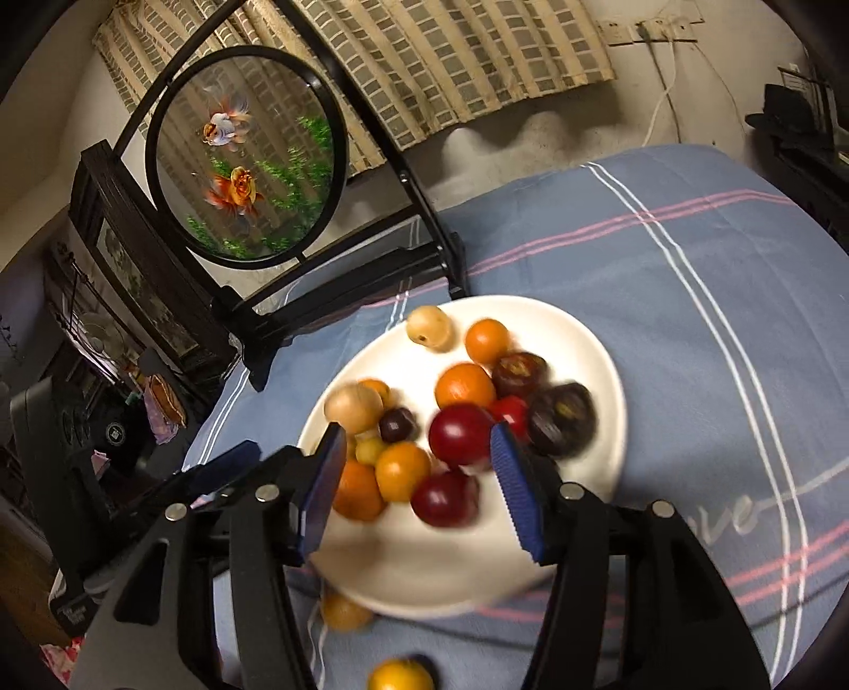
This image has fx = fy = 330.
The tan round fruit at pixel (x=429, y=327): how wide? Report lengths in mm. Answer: Approx. 42 mm.
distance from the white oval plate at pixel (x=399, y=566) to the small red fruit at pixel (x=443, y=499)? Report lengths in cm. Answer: Approx. 6.5 cm.
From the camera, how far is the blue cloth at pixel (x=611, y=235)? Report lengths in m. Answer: Approx. 0.272 m.
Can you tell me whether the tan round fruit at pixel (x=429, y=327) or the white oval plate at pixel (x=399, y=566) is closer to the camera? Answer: The white oval plate.
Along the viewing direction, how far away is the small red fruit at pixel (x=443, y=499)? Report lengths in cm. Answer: Approx. 16.6 cm.
